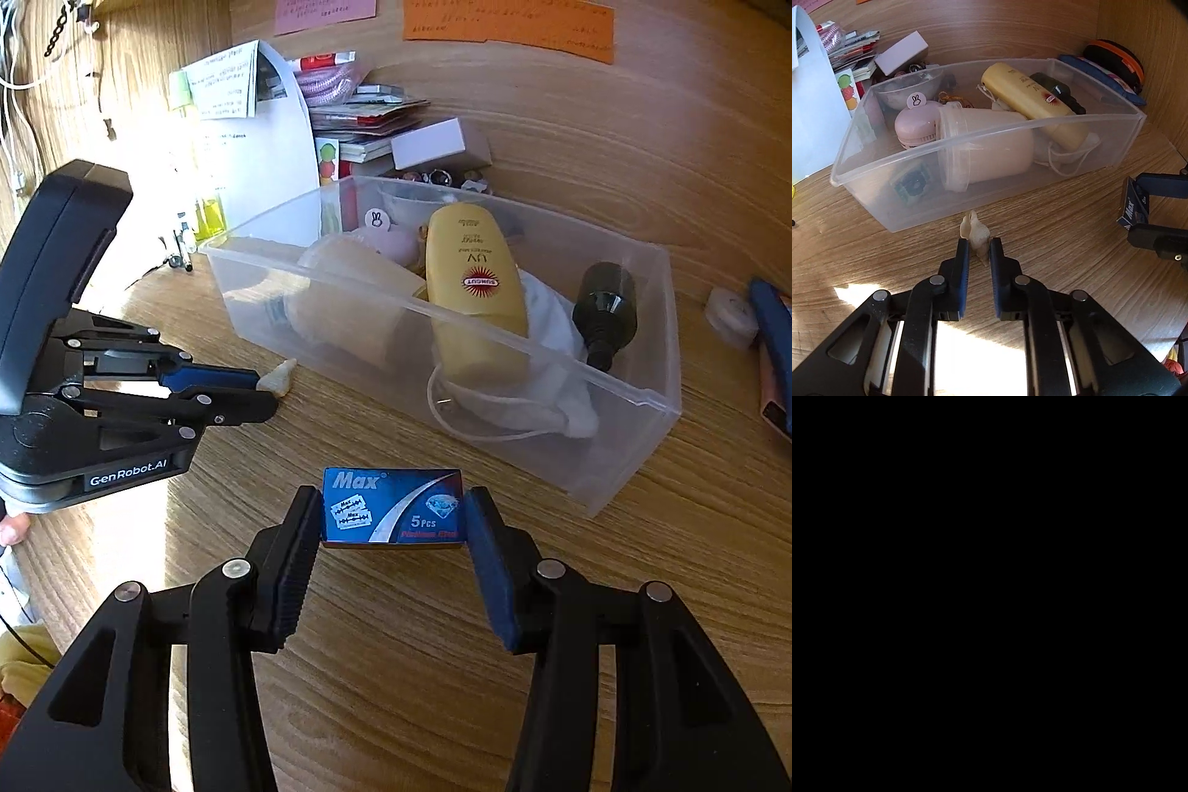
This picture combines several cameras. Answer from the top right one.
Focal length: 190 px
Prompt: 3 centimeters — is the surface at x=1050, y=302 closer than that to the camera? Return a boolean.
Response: False

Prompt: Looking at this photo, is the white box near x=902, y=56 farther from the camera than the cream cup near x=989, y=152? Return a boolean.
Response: True

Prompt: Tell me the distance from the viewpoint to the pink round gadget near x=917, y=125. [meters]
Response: About 0.165 meters.

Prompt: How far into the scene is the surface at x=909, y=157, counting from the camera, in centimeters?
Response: About 8.3 centimeters.

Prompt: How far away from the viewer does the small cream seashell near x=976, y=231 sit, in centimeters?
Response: About 12.5 centimeters.

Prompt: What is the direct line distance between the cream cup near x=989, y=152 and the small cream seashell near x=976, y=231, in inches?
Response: About 2.1 inches.

